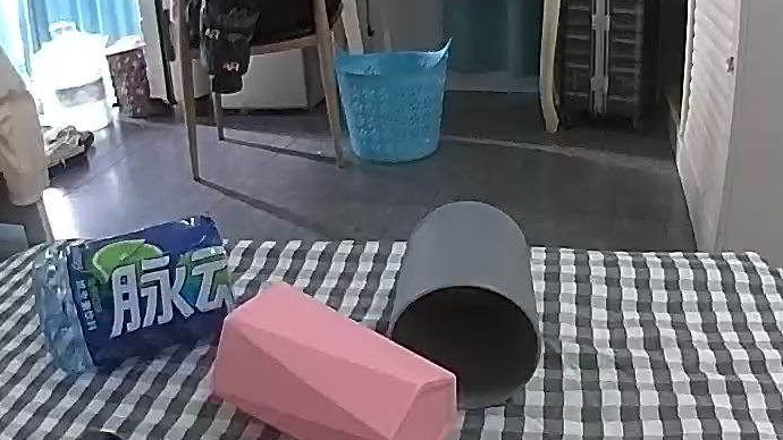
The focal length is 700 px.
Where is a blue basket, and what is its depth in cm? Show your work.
Location: (393, 93)
Endpoints: (392, 52), (403, 162)
Apparent size = √((403 − 392)² + (162 − 52)²) = 111 px
Physical size ≈ 33.7 cm
Distance = focal length × physical size ÷ apparent size = 700 × 33.7 ÷ 111 = 212.5 cm
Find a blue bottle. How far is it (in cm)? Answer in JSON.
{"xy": [123, 298], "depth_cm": 34.7}
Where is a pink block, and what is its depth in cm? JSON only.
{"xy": [299, 365], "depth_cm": 28.3}
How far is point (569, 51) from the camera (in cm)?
226.3
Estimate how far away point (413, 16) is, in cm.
268.9
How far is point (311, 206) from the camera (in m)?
1.865
